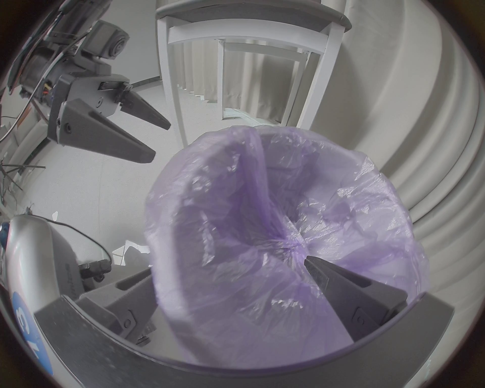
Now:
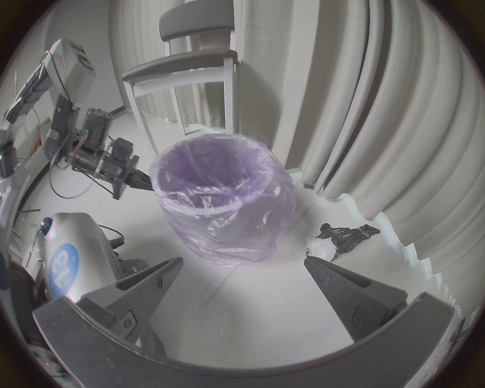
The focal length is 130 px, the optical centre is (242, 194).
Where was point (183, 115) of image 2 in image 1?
[225, 94]
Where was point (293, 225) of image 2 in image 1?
hidden
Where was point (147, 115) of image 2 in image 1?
[181, 89]
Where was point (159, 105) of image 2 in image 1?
[197, 79]
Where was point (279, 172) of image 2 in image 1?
moved
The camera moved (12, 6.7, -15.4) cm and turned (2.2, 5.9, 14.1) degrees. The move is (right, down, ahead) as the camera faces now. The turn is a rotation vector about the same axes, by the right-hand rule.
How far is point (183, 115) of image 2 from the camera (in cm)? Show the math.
Match in image 1: (225, 94)
Lens distortion: too large to triangulate
Depth ≈ 78.7 cm
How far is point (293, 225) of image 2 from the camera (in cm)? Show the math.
Match in image 1: hidden, so can't triangulate
Depth ≈ 41.7 cm
